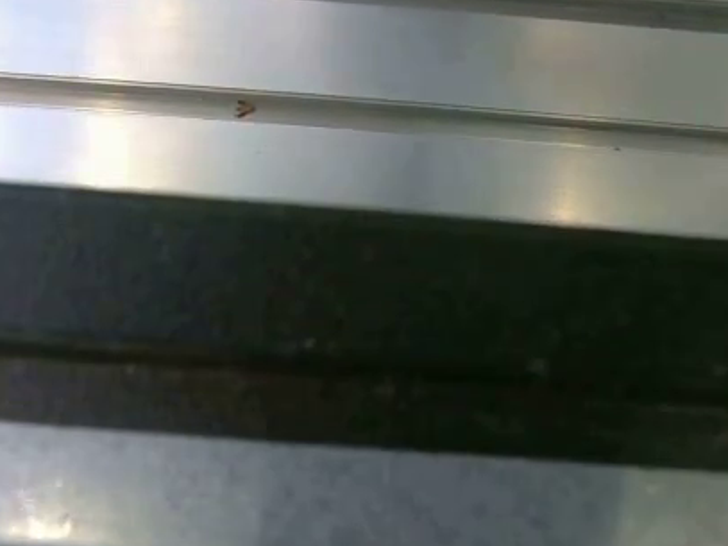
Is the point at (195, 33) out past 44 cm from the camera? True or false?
false
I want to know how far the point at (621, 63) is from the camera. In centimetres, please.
23.2
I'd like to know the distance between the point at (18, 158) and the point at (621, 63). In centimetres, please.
18.6
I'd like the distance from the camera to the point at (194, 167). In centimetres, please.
21.5
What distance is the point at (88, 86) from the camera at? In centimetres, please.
21.3
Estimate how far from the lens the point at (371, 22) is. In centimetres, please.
22.6
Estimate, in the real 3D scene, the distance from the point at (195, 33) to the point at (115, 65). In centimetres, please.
2.6
